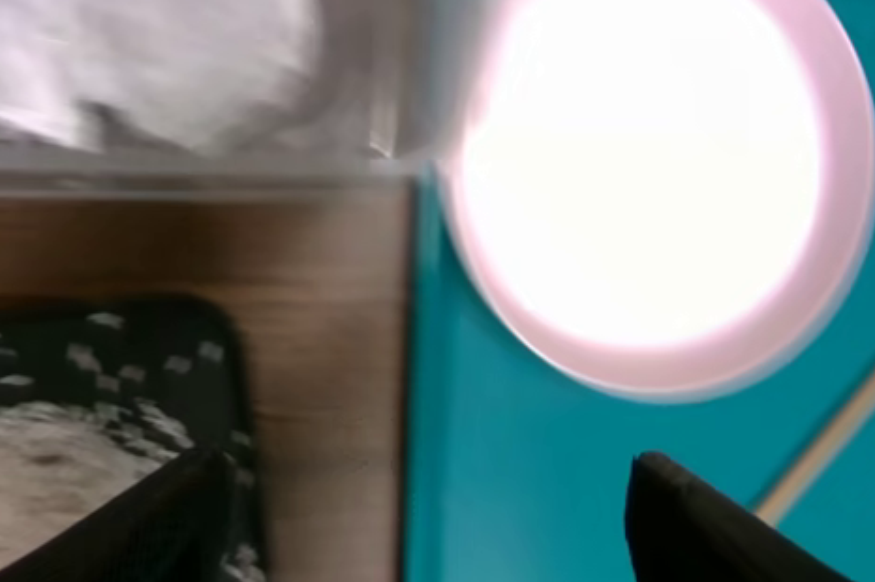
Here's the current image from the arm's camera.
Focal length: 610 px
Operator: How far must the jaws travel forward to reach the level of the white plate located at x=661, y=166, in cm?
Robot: about 17.6 cm
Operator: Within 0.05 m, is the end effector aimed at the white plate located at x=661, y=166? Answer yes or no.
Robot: no
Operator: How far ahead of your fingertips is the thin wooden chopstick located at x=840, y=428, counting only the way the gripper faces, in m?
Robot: about 0.151 m
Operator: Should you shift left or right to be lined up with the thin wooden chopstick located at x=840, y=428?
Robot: right
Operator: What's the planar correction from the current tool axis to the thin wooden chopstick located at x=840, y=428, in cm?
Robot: right: 19.3 cm; down: 12.6 cm
